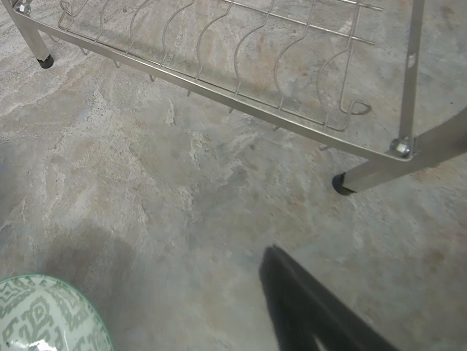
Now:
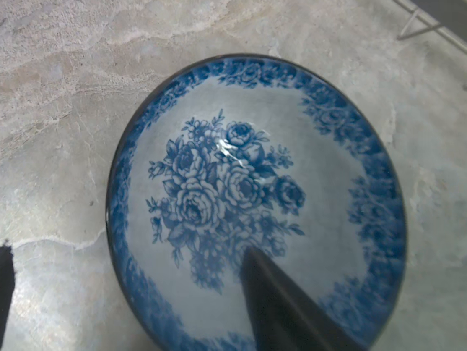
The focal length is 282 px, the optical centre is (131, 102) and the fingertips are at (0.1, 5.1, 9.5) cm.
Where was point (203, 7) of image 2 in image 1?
[53, 80]
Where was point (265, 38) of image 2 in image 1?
[91, 86]
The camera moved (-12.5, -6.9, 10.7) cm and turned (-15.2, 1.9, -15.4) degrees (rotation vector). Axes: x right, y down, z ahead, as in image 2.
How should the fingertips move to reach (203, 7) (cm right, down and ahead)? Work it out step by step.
In image 1: (53, 80)
Lens distortion: small
Without the rotation = (53, 80) rotated by (15.2, -1.9, 15.4) degrees = (57, -22)
Disparity in x = 57 − 203 = -146 px
Pixels from centre = 57 − 131 = -74 px
Depth = (focal length × move right − pixels from centre × move ahead) ÷ disparity = (282 × (-12.5) − (-74) × 10.7) ÷ (-146) = (-3525 − (-791.8)) ÷ (-146) = -2733.2 ÷ (-146) = 18.7 cm
Right of the camera ≈ 4.8 cm
Down from the camera ≈ -5.9 cm
From the fingertips = (right, down, depth) − fingertips = (4.8, -5.9, 18.7) − (0.1, 5.1, 9.5) = (4.7, -11.0, 9.2) cm
Between the fingers? no
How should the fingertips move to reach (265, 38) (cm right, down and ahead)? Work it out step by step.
In image 1: (91, 86)
Lens distortion: small
Without the rotation = (91, 86) rotated by (15.2, -1.9, 15.4) degrees = (95, -4)
Disparity in x = 95 − 265 = -170 px
Pixels from centre = 95 − 131 = -36 px
Depth = (focal length × move right − pixels from centre × move ahead) ÷ disparity = (282 × (-12.5) − (-36) × 10.7) ÷ (-170) = (-3525 − (-385.2)) ÷ (-170) = -3139.8 ÷ (-170) = 18.5 cm
Right of the camera ≈ 8.8 cm
Down from the camera ≈ -3.9 cm
From the fingertips = (right, down, depth) − fingertips = (8.8, -3.9, 18.5) − (0.1, 5.1, 9.5) = (8.7, -9.0, 9.0) cm
Between the fingers? no
